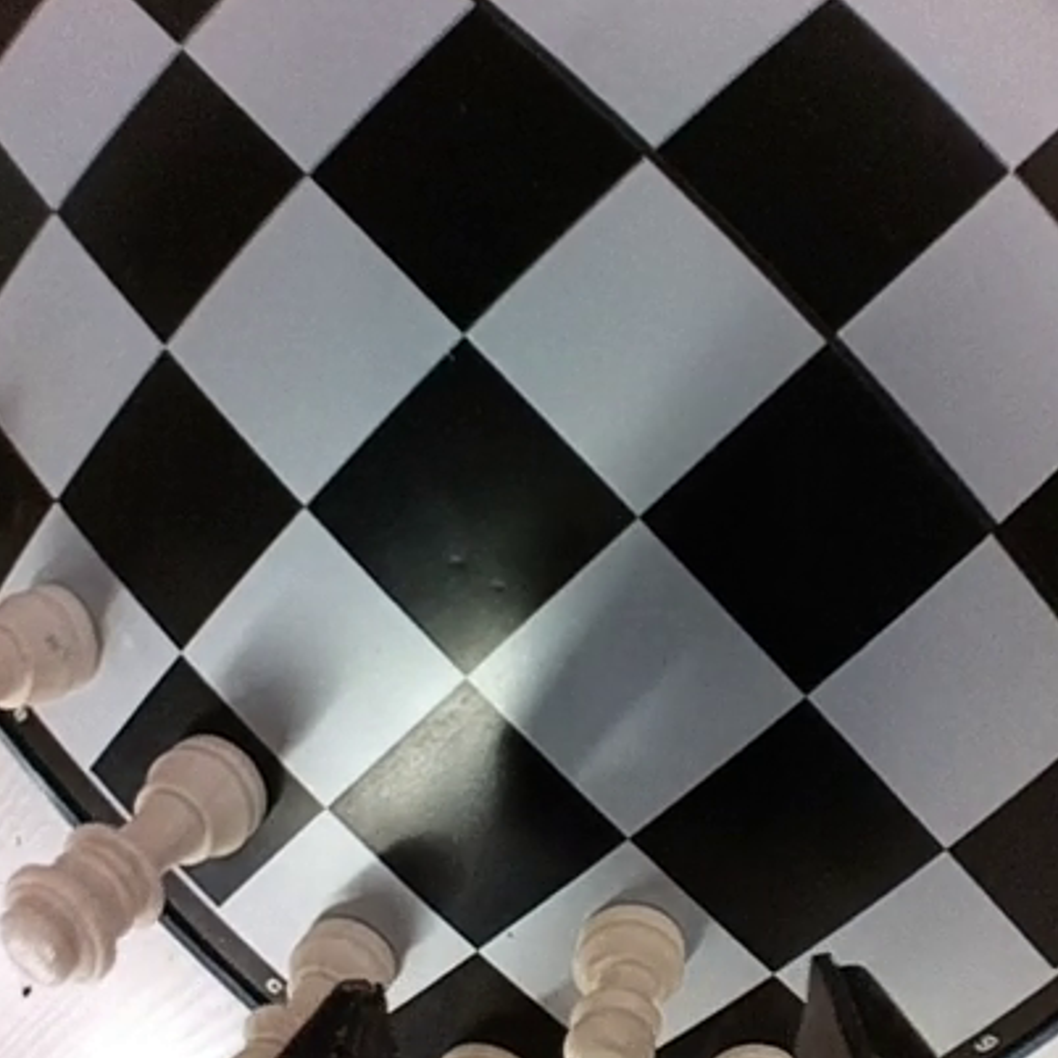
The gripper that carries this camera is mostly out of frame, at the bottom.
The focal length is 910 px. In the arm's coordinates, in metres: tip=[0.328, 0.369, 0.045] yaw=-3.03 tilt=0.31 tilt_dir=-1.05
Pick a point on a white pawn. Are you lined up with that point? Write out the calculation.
White pawn: pixel (622, 988)
Where the gripper would land: (622, 895)
Gap right in the image ≈ 0.001 m
Gap up in the image ≈ -0.007 m
Image right, in the arm's axes = (cos(yaw), sin(yaw)) = (cos(-3.03), sin(-3.03)) = (-0.994, -0.111)
Image up, in the arm's axes = (-sin(yaw), cos(yaw)) = (0.111, -0.994)
Move = gap right · image right + gap up · image up = 0.001 · (-0.994, -0.111) + (-0.007) · (0.111, -0.994) = (-0.002, 0.007) m
New position = tip + move = (0.328, 0.369) + (-0.002, 0.007) = (0.326, 0.376) m
Length of the move = √((-0.002)² + 0.007²) = 0.007 m
Lined up (within 0.02 m)? 0.007 < 0.02, so yes
